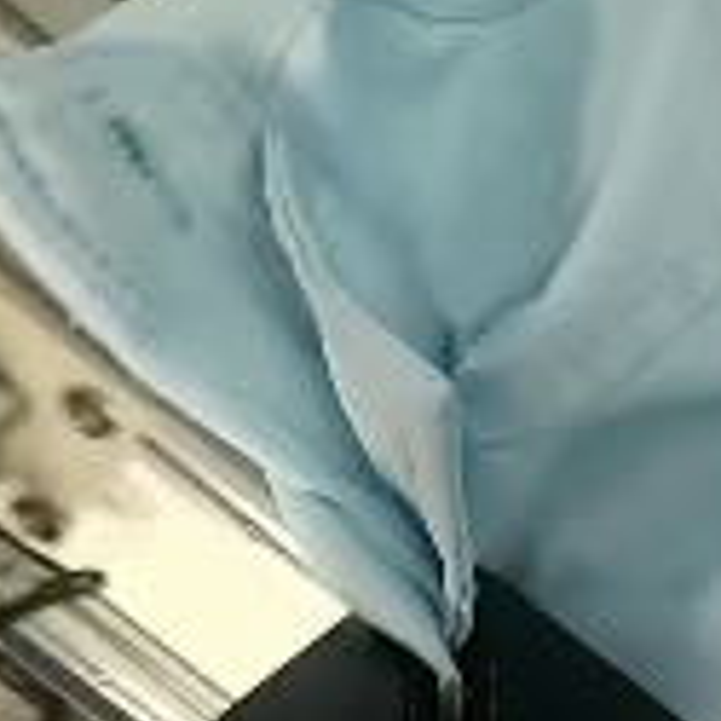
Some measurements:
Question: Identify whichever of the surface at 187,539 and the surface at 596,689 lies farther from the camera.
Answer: The surface at 187,539

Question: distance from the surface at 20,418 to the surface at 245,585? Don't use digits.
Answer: Ten centimetres

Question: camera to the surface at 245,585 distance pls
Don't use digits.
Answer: Forty-five centimetres

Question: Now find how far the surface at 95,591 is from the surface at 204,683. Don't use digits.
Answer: Six centimetres

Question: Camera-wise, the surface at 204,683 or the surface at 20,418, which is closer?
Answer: The surface at 20,418

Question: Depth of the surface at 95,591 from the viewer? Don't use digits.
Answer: Forty-eight centimetres

